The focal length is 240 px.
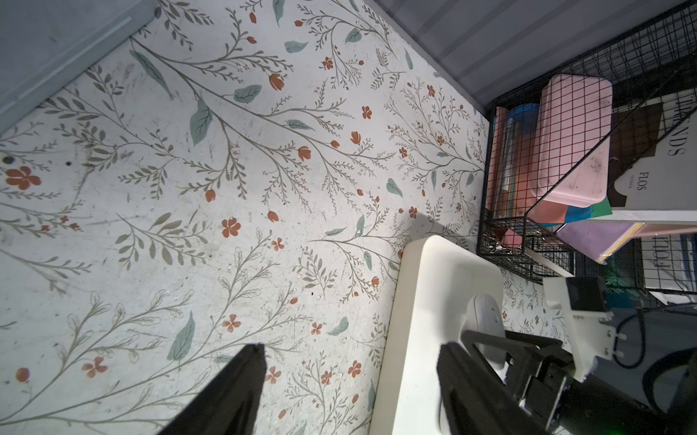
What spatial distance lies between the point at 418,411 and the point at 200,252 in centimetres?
31.7

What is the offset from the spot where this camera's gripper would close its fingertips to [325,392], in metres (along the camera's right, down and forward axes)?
(-0.024, 0.122, 0.161)

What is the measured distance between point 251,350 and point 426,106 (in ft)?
1.302

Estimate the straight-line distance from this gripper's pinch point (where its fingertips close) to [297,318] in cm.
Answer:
16.9

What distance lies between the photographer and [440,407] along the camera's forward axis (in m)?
0.336

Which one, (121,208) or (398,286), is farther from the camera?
(398,286)

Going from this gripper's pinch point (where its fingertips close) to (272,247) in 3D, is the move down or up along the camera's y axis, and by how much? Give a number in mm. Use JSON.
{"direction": "up", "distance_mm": 23}

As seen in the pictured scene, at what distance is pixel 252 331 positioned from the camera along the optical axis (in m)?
0.226

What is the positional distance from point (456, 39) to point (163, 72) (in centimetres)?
42.1

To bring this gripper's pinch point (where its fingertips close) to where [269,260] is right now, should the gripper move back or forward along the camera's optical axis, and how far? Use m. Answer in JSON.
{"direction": "forward", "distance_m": 0.145}

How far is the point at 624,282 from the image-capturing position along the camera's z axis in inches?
16.11

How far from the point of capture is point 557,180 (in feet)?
1.185

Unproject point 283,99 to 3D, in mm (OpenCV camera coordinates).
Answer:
(-70, -119, 263)

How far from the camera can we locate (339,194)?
0.289 m

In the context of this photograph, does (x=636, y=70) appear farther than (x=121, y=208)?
Yes

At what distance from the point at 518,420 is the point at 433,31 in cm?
48.8

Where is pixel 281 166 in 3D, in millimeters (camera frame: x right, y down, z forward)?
(-70, -50, 255)

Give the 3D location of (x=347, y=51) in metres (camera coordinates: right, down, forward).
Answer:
(-0.002, -0.200, 0.314)

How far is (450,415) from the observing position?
8.6 centimetres

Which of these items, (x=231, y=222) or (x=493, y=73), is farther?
(x=493, y=73)

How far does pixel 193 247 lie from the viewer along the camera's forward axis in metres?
0.208

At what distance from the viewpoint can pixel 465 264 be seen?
38.0 centimetres

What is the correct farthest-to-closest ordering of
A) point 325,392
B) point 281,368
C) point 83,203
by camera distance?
1. point 325,392
2. point 281,368
3. point 83,203

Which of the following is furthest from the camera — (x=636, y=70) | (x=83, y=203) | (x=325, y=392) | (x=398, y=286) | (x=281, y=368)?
(x=636, y=70)

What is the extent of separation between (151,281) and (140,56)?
0.173m

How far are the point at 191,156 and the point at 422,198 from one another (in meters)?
0.288

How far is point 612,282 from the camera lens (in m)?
0.424
